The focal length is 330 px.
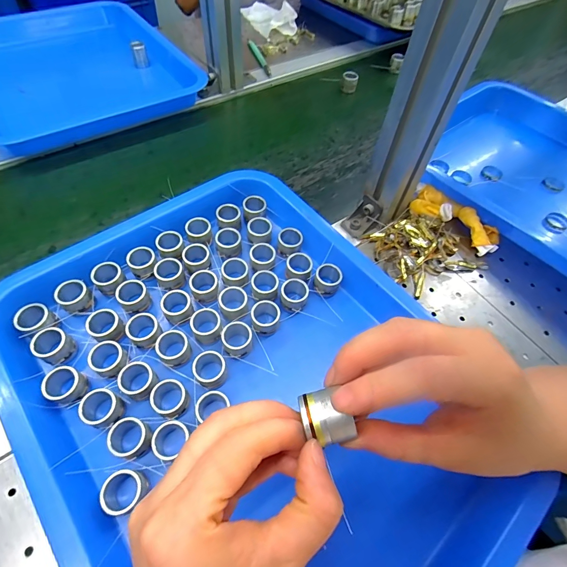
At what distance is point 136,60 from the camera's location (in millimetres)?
540

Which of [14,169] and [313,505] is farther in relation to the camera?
[14,169]

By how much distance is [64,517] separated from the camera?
19.7 centimetres

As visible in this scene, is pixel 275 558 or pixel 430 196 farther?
pixel 430 196

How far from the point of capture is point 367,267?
311mm

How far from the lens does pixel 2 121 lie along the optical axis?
0.45 m

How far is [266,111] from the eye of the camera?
20.02 inches

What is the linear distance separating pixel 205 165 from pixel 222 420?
36.5 centimetres

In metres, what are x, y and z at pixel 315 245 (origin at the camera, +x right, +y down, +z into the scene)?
(0.033, -0.039, 0.342)

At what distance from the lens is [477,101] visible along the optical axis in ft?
1.76

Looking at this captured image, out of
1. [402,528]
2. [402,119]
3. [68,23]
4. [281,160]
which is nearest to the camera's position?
[402,528]

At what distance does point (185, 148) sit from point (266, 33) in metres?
0.37

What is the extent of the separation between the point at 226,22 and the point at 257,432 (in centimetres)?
52.1

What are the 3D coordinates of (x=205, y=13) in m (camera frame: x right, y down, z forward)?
(-0.105, -0.364, 0.452)

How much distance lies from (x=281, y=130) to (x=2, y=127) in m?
0.37

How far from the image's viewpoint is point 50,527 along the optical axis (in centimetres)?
19.2

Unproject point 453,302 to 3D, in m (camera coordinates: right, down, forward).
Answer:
(0.173, 0.019, 0.340)

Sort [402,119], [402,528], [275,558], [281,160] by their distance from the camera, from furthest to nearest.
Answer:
[281,160] → [402,119] → [402,528] → [275,558]

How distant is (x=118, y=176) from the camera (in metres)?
0.41

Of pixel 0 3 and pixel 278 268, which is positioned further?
pixel 0 3

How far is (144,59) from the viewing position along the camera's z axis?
54.3 centimetres

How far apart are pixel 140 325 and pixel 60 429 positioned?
0.09 metres

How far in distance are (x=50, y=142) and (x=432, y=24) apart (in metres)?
0.44
